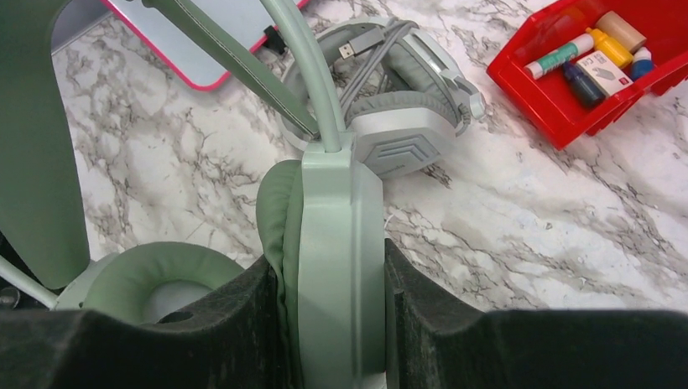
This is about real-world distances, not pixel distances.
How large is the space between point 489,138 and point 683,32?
0.211m

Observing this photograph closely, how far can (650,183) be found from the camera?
356mm

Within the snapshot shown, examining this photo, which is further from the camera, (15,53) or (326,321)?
(15,53)

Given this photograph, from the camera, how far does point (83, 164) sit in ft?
1.554

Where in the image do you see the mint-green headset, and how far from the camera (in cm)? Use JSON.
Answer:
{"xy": [336, 214], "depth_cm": 11.4}

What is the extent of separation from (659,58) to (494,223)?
261 mm

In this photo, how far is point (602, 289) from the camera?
329mm

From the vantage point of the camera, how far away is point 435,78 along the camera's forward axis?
1.090 feet

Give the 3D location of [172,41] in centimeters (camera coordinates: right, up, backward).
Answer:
(-20.0, 17.9, -42.7)

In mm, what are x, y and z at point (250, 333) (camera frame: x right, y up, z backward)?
(-20, -30, -77)

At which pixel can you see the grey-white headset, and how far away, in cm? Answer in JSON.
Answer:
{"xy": [403, 139], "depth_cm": 31.7}

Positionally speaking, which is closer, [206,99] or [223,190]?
[223,190]

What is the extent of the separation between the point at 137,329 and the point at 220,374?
2.4 centimetres

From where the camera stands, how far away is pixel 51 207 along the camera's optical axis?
0.169 m

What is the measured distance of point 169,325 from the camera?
65 millimetres

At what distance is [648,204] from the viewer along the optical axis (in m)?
0.349

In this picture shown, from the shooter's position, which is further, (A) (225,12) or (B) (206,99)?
(B) (206,99)

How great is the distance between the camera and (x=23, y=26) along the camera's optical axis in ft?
0.472
